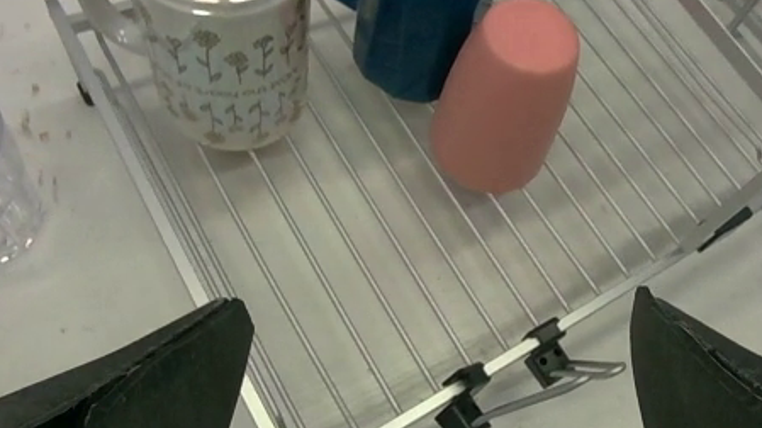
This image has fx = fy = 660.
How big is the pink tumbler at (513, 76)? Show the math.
Actual span ≈ 12.1 cm
Opposite edges: (466, 187), (546, 2)
Span in the image = √((546 − 466)² + (187 − 2)²) = 202 px
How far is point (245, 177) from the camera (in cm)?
43.4
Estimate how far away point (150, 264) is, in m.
0.398
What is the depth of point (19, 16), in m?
0.453
